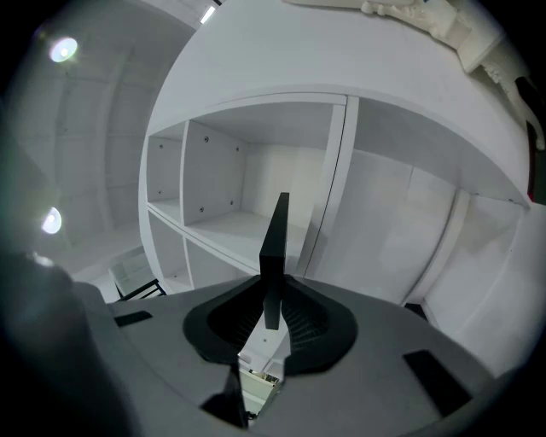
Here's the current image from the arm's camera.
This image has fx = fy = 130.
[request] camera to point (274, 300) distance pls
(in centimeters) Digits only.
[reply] 9.8
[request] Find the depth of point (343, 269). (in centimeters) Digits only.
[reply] 36.6
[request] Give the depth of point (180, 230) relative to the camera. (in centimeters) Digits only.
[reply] 23.4
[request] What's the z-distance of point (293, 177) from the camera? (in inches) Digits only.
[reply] 12.8
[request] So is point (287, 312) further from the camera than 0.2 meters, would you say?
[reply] Nope.
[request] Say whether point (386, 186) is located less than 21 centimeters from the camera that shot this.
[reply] Nope.
